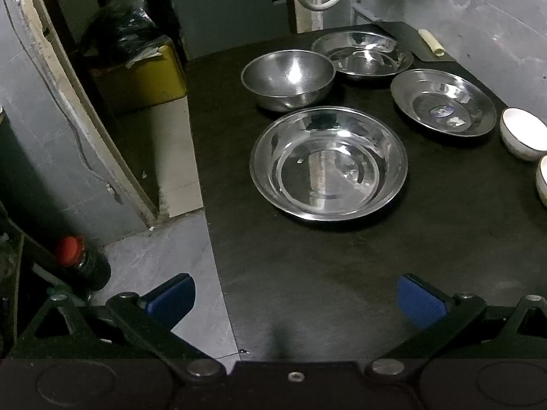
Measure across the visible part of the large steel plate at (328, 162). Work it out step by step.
True size ~ 16.3 cm
Opposite edges: (249, 164), (408, 164)
Apparent size = 408 - 249 = 159 px
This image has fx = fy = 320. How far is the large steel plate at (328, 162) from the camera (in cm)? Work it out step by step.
Distance from the camera = focal length * true size / apparent size = 320 * 16.3 / 159 = 32.8 cm
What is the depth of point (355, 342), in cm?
23.5
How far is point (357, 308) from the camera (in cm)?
25.4
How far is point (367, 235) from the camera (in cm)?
29.7
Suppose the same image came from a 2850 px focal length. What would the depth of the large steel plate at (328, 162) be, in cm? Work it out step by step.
Distance from the camera = focal length * true size / apparent size = 2850 * 16.3 / 159 = 292.2 cm
